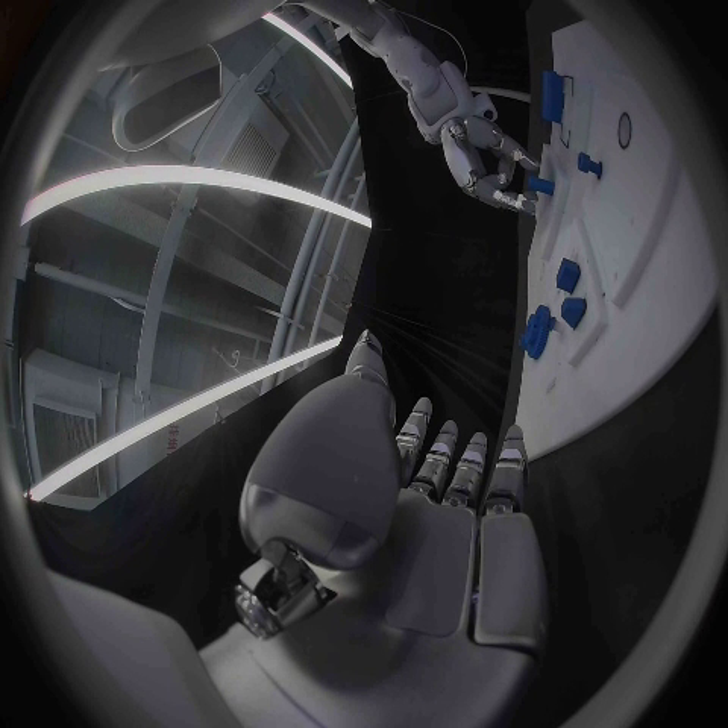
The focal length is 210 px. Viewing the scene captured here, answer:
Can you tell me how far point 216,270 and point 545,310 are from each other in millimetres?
2417

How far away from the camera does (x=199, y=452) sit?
27.25 inches

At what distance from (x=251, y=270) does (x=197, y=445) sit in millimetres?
1780

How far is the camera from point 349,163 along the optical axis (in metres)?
2.15

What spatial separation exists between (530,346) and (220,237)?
2.41 metres

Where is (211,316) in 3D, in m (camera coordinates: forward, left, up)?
(1.814, 1.658, 0.418)

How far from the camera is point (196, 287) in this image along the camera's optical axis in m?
1.59

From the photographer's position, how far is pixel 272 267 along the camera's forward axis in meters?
2.20

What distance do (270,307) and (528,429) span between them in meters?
2.63

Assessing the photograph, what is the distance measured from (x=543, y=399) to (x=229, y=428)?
3.612 feet

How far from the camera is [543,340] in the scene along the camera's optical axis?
0.582 feet

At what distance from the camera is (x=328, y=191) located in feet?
7.00

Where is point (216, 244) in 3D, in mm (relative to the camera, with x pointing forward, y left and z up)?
(1607, 1508, 966)

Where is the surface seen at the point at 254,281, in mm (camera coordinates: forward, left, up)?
(2057, 1273, 759)

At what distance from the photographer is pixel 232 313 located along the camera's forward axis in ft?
6.54

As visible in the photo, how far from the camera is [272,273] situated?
222.1 cm

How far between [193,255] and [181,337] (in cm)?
68.3

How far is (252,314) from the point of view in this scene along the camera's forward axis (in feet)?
7.17
